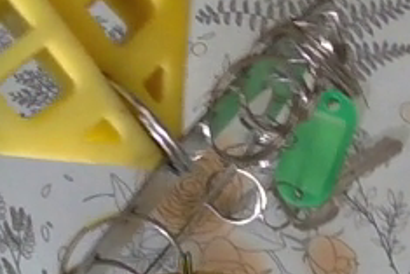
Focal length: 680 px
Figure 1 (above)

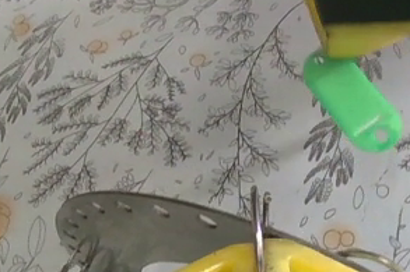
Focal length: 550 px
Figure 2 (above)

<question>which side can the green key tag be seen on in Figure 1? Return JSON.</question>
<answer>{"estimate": "right"}</answer>
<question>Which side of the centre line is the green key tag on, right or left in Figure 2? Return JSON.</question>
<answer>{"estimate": "right"}</answer>
